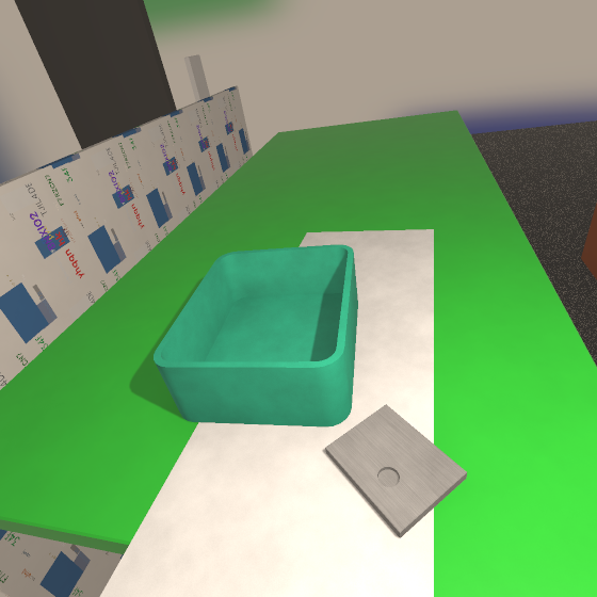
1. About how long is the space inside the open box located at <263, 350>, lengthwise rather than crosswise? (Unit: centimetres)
22.0
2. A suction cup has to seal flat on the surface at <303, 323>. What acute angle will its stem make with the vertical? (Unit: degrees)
0
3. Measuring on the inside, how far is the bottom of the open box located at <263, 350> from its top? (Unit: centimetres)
7.6
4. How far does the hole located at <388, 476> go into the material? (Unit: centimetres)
0.4
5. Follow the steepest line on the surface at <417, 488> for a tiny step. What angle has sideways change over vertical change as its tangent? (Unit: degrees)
90
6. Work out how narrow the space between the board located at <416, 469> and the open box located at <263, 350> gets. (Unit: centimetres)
1.8
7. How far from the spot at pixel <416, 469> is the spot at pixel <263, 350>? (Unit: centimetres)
23.0
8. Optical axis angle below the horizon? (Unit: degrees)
34
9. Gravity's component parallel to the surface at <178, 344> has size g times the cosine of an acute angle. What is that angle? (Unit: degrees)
0
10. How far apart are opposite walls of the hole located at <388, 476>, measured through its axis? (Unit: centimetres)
1.8
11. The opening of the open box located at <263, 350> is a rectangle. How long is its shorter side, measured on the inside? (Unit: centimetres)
18.0
